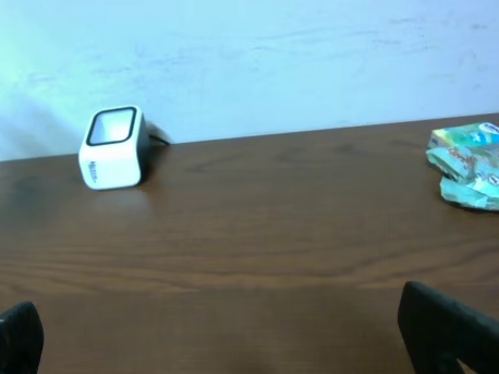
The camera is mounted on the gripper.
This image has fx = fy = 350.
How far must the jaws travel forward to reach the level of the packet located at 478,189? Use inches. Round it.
10 in
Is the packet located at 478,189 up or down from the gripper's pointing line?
Down
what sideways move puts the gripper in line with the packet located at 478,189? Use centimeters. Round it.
Right 26 cm
